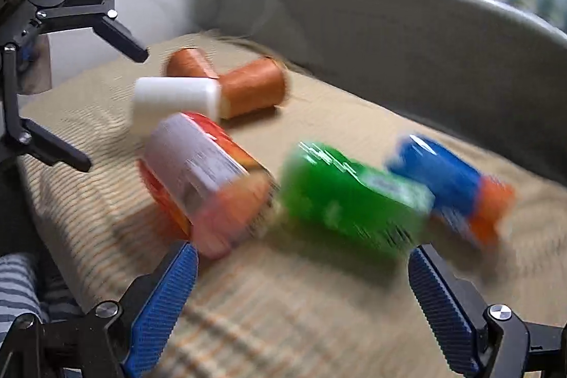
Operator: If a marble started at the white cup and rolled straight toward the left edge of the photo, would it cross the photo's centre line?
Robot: no
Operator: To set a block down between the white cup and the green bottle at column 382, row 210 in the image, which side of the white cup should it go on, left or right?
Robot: right
